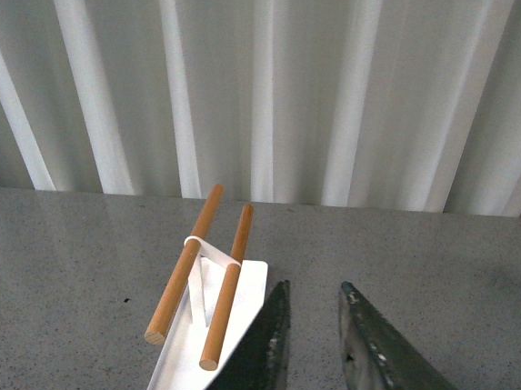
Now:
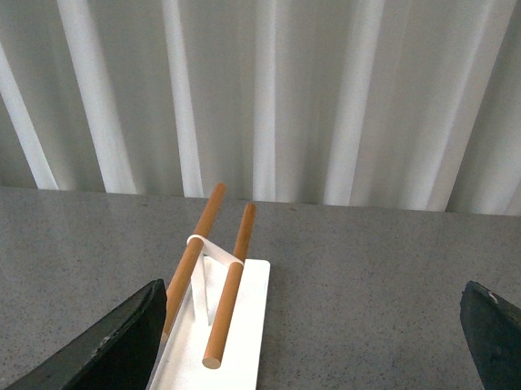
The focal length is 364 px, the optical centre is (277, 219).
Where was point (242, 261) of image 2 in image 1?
[239, 262]
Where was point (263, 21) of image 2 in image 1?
[260, 22]
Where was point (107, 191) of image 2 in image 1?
[105, 192]
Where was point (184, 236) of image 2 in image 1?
[181, 237]
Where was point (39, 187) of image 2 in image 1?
[36, 188]
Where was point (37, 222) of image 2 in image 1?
[34, 223]
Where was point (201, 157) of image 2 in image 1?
[199, 158]
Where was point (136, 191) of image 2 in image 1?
[134, 192]
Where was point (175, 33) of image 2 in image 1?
[173, 34]
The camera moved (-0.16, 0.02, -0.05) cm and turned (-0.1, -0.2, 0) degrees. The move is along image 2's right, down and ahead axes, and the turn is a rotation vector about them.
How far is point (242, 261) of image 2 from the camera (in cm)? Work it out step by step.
Same point in image 1: (239, 262)
Lens distortion: small
Corrected for the turn = (239, 262) rotated by (0.1, 0.2, 0) degrees = (240, 261)
Disparity in x = 240 - 242 = -2 px, too small to triangulate
Depth by eye ≈ 38.3 cm
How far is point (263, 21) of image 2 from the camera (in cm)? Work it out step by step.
Same point in image 1: (260, 22)
Lens distortion: small
Corrected for the turn = (260, 22) rotated by (0.1, 0.2, 0) degrees = (261, 21)
Disparity in x = 261 - 263 = -2 px, too small to triangulate
Depth by eye ≈ 54.1 cm
